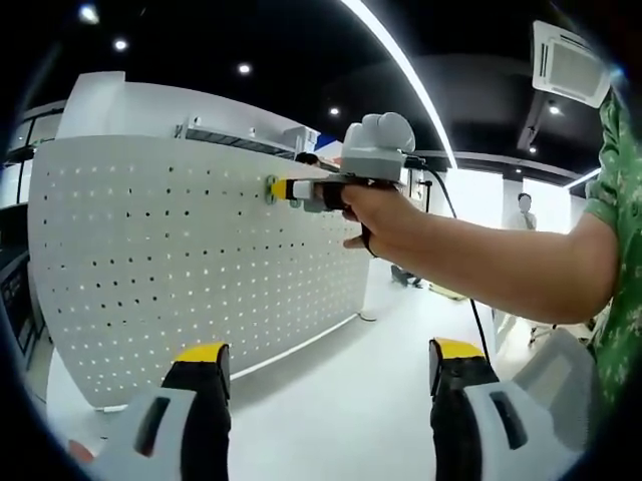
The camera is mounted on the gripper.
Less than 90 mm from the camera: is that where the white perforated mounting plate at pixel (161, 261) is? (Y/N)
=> N
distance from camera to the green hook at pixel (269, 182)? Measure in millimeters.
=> 301
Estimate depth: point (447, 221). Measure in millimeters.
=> 171
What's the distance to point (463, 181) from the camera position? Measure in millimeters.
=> 4608
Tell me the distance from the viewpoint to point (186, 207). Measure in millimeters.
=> 214
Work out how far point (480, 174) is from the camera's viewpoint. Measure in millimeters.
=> 4334
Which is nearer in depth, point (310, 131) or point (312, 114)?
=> point (310, 131)
